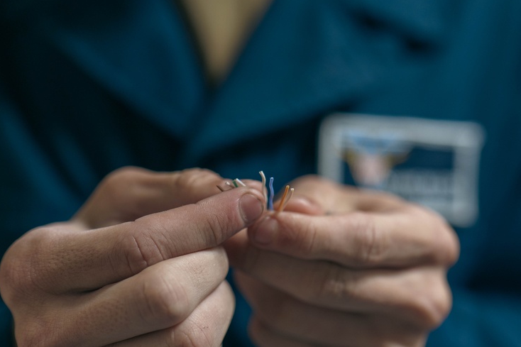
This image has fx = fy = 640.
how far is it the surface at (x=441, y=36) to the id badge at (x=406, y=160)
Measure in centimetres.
6.8 cm
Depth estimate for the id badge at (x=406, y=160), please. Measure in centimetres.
34.8 cm
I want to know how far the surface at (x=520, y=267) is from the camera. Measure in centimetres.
37.7 cm
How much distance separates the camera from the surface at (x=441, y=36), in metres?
0.344 m
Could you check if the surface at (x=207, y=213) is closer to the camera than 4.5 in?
no
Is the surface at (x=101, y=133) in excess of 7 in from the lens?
yes
